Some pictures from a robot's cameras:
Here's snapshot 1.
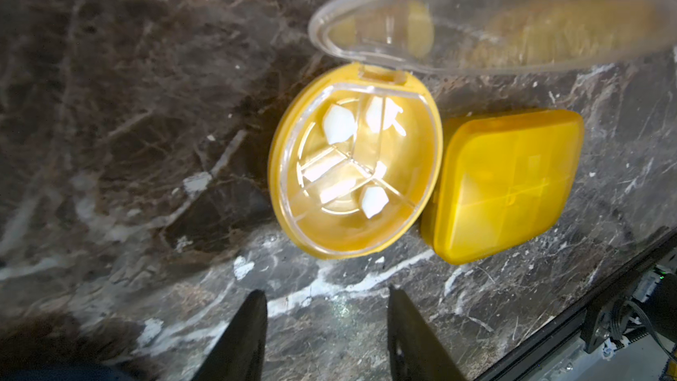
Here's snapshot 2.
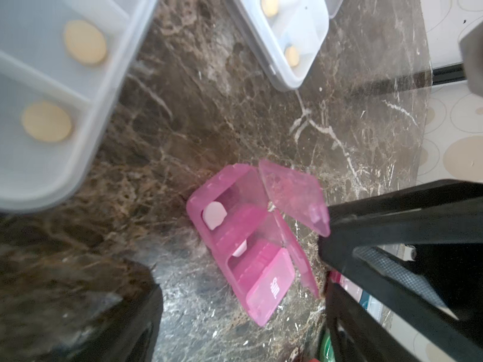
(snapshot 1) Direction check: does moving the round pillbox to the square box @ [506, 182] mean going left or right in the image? Right.
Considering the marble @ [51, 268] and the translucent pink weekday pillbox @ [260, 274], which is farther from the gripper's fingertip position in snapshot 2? The marble.
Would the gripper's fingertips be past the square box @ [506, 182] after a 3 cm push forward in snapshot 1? No.
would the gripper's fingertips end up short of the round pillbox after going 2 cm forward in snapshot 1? Yes.
